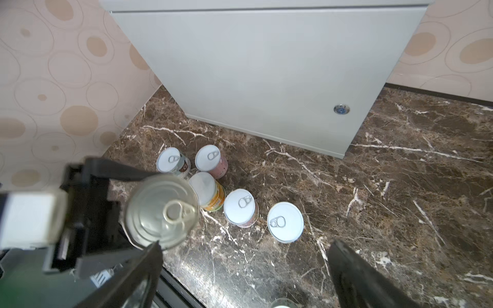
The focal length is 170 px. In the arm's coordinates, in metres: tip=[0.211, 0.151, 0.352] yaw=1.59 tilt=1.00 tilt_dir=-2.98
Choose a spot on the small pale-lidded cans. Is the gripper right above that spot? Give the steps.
Small pale-lidded cans: pixel (241, 207)
Going straight down, the gripper lands at: (278, 254)
Gap right in the picture ≈ -0.071 m
Gap up in the picture ≈ 0.088 m
Picture right, in the arm's axes = (cos(yaw), sin(yaw)) = (cos(1.59), sin(1.59)) = (-0.019, 1.000)
Picture up, in the arm's axes = (-sin(yaw), cos(yaw)) = (-1.000, -0.019)
Move = gap right × picture right + gap up × picture up = -0.071 × (-0.019, 1.000) + 0.088 × (-1.000, -0.019) = (-0.087, -0.073) m
Target = tip + move = (0.211, 0.151) + (-0.087, -0.073) = (0.124, 0.078) m
Length of the move = √((-0.087)² + (-0.073)²) = 0.114 m
Lined up (within 0.02 m)? 0.114 ≥ 0.02, so no
